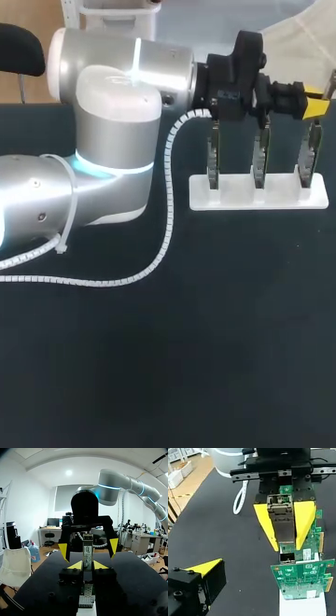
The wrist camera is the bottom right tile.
From this vantage point, how far off is the spot at (265,605) in centimetres? Answer: 27
What's the range from the camera to the spot at (233,581) in centimetres? Answer: 32
Compute the depth of the green boards at (302,575) in camera coordinates. [centimetres] Answer: 17
What is the distance between the camera and the module at (280,519) in centimetres? Answer: 14
Which is the closer of the two, the spot at (203,574) or the spot at (331,570)? Answer: spot at (203,574)
Camera distance of the spot at (232,598) in centimetres? Answer: 29
As seen in the photo, which lies farther from the camera: the spot at (249,615) or the spot at (232,589)? Answer: spot at (232,589)
Judging from the image, how far is the spot at (265,605) from the green boards at (302,575) in centimetres? Answer: 14
